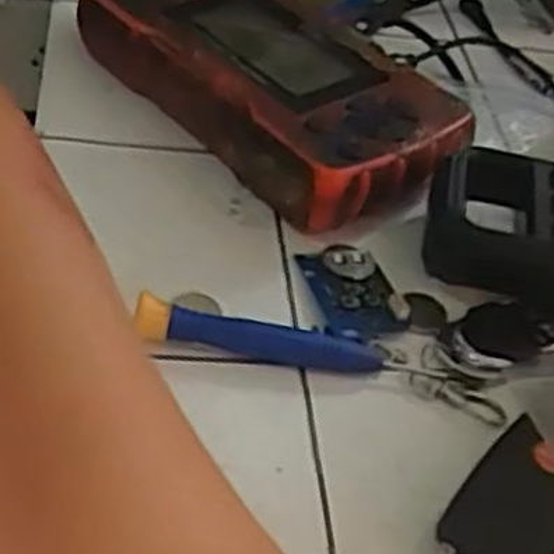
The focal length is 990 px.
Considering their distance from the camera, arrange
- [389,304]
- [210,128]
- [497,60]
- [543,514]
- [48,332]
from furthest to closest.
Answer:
[497,60]
[210,128]
[389,304]
[543,514]
[48,332]

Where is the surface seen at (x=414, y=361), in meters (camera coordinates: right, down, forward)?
(0.048, 0.029, 0.351)

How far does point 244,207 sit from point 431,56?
5.87 inches

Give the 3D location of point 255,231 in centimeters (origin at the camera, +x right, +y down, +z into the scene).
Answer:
(-0.9, -1.8, 39.2)

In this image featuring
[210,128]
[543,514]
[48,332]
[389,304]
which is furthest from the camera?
[210,128]

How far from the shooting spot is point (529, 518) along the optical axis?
11.76 inches

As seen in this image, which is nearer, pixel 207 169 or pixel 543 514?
pixel 543 514

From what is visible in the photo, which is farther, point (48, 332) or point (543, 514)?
point (543, 514)

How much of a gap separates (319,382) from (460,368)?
0.052 metres

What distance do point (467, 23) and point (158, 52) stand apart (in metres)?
0.228

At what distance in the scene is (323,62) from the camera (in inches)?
16.79

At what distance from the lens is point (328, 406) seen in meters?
0.336

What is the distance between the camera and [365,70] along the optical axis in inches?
16.67

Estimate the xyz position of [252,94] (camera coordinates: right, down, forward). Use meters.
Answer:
(-0.010, -0.074, 0.397)

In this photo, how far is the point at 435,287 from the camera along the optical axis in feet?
1.261

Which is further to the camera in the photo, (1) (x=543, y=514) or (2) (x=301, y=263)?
(2) (x=301, y=263)

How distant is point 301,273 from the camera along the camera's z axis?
377mm

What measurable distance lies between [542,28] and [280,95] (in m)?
0.235

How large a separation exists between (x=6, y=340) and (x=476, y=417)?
0.211 meters

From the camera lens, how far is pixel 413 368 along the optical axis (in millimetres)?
350

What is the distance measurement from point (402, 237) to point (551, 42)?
21.4cm

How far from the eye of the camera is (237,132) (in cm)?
39.6

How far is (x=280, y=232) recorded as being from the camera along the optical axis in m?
0.397
